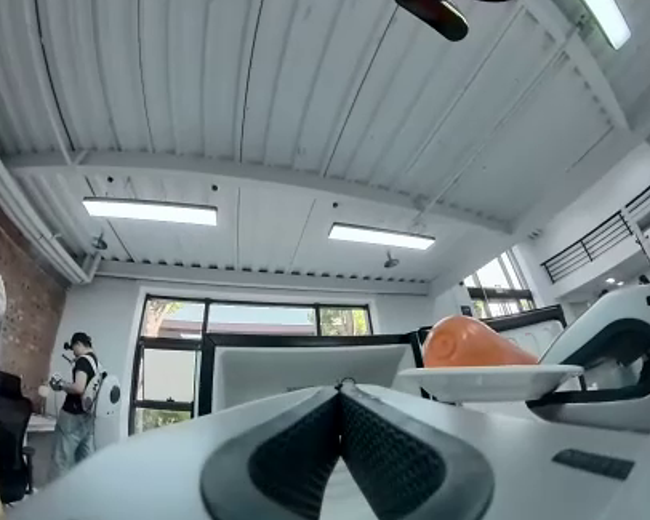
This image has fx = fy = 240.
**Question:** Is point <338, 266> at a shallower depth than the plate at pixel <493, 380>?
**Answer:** no

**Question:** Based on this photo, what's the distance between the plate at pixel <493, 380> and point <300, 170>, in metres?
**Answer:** 2.159 metres

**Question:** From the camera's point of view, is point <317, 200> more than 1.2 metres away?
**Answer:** yes

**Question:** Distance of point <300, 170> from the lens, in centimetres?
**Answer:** 205.5 centimetres

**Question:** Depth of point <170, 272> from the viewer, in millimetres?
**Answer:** 3137 millimetres

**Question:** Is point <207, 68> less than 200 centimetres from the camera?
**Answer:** yes

